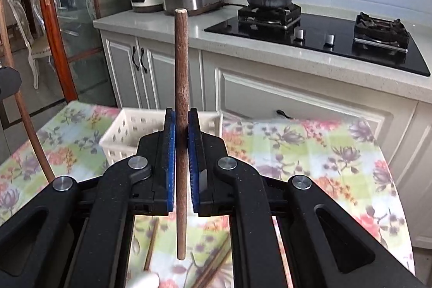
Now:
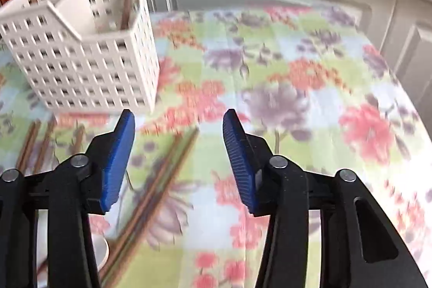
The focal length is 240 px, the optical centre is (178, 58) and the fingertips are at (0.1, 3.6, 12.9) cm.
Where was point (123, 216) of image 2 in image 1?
[188, 282]
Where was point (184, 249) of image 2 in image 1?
out of view
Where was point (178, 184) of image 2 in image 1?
[227, 264]
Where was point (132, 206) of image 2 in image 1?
[195, 277]
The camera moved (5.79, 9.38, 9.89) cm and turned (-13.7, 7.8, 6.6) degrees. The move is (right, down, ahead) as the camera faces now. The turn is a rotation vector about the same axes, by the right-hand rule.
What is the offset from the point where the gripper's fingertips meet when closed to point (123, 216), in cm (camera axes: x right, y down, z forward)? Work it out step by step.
In image 1: (188, 282)
Lens distortion: too large to triangulate
Depth: about 16.8 cm
Right of the camera: about -4.7 cm
Down from the camera: about 13.6 cm
From the fingertips = (right, down, depth) - fingertips = (-4.7, 13.6, 16.8) - (0.1, 3.6, 12.9) = (-4.8, 10.0, 3.9) cm
Would the fingertips close on that exact spot? no
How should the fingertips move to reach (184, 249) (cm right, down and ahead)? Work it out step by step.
In image 1: out of view, so can't triangulate
Depth: about 14.1 cm
Right of the camera: about 0.5 cm
Down from the camera: about 14.8 cm
From the fingertips = (right, down, depth) - fingertips = (0.5, 14.8, 14.1) - (0.1, 3.6, 12.9) = (0.4, 11.2, 1.2) cm
Would the fingertips close on that exact spot? no
